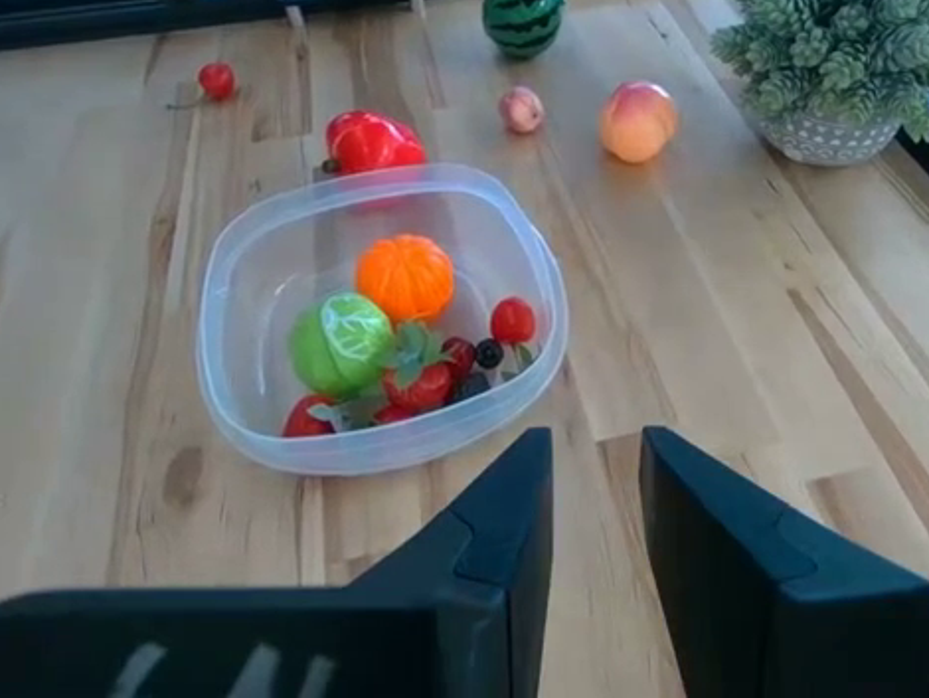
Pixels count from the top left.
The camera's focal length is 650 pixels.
In image pixel coordinates, with x growing rightward, does the red pepper near <370, 143> have a larger x value than the small pink fruit near <520, 105>? Answer: no
Shifting the green fruit near <340, 335> which way, right or left in the camera view, would widen the horizontal gap between it and the watermelon? Answer: left
Camera's view: is leftward or rightward the way to push the green fruit near <340, 335> so it ends up touching the watermelon? Answer: rightward
Scanning this photo from bottom to top, which of the watermelon or the green fruit near <340, 335> do you reach last? Answer: the watermelon
If the small pink fruit near <520, 105> is dragged toward the red pepper near <370, 143>, which side of the small pink fruit near <520, 105> leads, right or left? Answer: left
